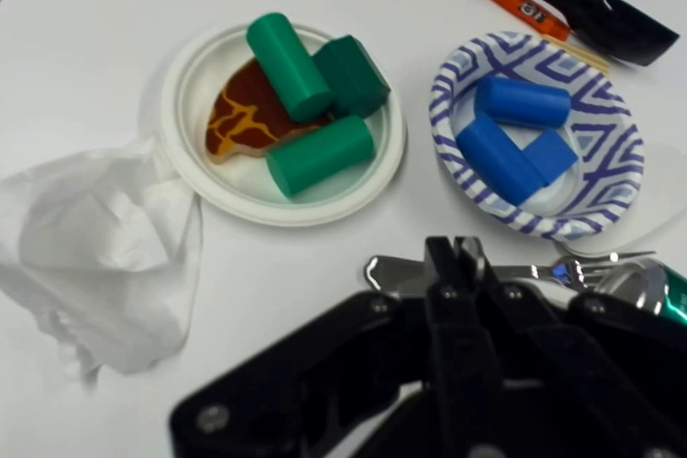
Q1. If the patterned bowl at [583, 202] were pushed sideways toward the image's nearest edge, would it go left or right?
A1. right

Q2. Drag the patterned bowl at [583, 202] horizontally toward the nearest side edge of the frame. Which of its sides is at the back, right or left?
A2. left

